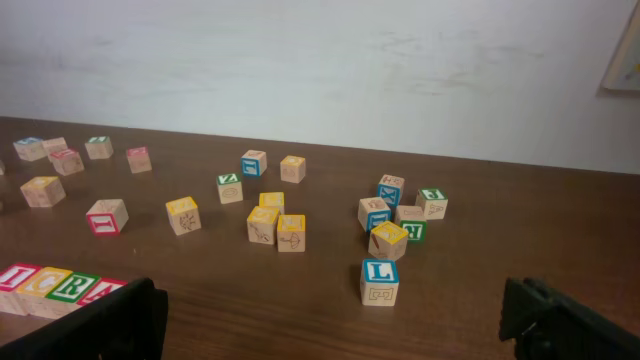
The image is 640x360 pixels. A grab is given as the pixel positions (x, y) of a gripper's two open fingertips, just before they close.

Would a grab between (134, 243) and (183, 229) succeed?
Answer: No

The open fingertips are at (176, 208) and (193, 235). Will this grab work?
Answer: Yes

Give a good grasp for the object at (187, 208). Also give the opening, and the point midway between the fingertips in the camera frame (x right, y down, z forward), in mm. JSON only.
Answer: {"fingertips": [[162, 228], [205, 214]], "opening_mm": 53, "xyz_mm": [-164, 52, 401]}

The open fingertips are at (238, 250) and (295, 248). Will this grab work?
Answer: No

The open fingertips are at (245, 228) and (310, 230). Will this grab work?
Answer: Yes

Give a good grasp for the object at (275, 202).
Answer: [[245, 225], [313, 228]]

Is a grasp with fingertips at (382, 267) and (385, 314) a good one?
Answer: Yes

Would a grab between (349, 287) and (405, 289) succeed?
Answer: Yes

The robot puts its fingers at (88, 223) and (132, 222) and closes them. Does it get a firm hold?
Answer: Yes

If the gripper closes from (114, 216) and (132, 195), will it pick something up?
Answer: No

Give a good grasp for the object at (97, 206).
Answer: [[86, 224], [132, 221]]

